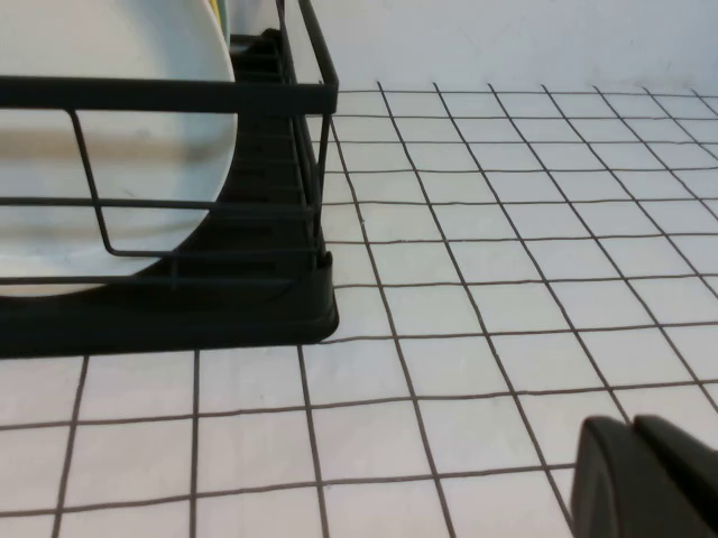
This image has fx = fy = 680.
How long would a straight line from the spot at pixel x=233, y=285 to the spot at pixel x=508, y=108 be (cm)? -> 28.2 cm
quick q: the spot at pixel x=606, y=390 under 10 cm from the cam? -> no
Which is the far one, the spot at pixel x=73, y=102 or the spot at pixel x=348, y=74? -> the spot at pixel x=348, y=74
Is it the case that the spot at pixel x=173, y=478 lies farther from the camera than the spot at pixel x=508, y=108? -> no
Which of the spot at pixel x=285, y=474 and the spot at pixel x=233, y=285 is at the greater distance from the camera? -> the spot at pixel x=233, y=285
